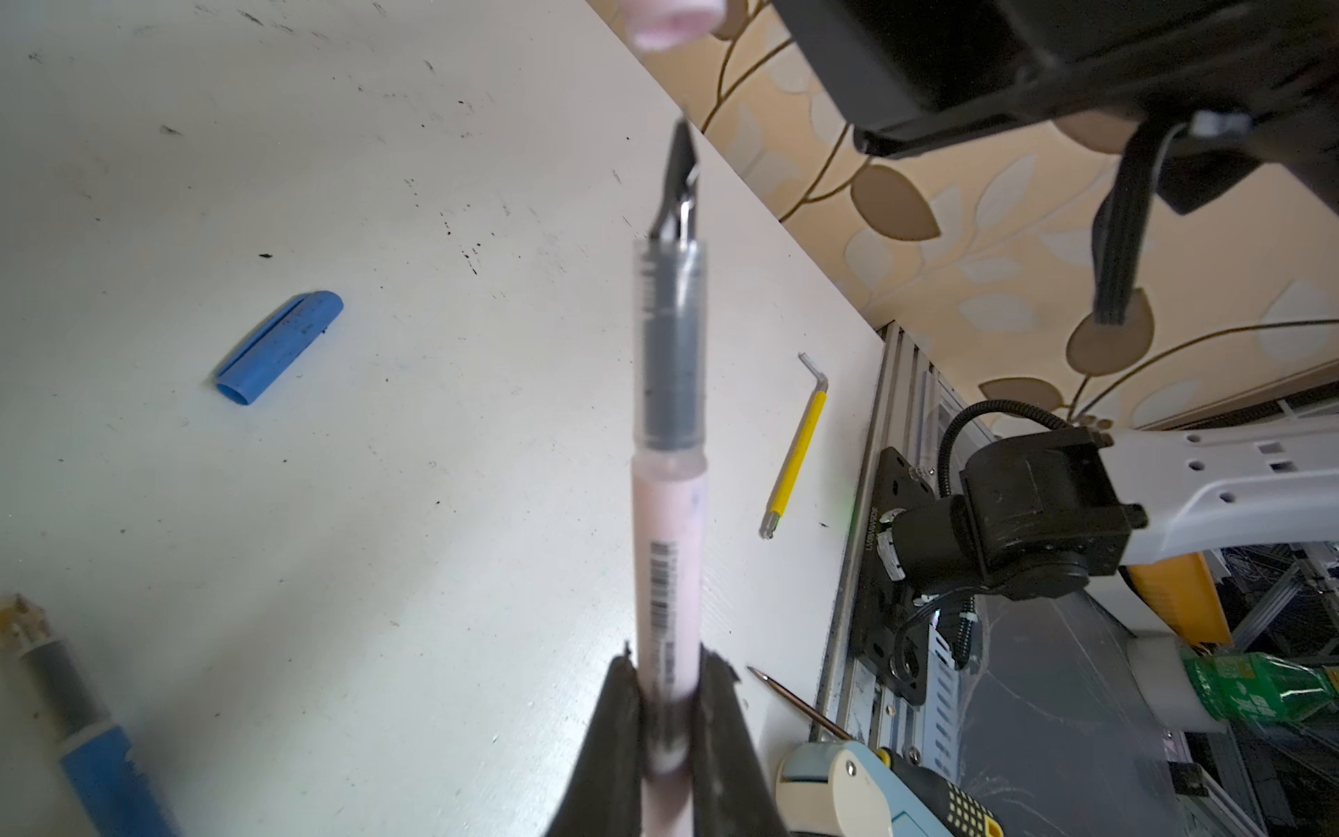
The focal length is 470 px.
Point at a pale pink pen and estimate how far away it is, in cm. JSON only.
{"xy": [671, 277], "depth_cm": 5.9}
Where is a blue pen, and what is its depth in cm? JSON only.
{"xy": [114, 792], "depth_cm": 13.0}
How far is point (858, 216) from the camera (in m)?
0.545
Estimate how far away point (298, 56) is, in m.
0.263
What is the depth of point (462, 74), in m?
0.330
